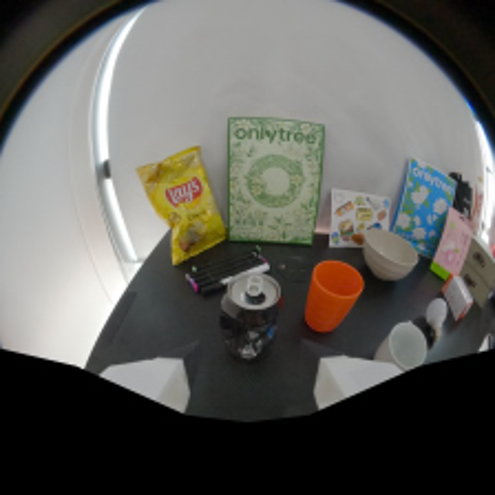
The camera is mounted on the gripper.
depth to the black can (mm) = 176
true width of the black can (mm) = 59
